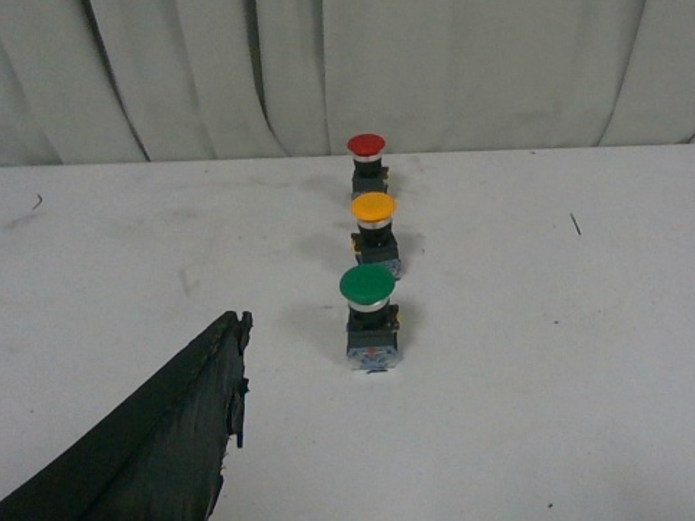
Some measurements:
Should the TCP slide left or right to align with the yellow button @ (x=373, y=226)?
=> left
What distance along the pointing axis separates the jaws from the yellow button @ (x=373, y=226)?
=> 12.5 in
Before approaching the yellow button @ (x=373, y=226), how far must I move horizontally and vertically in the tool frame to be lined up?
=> left 1.6 in and down 7.8 in
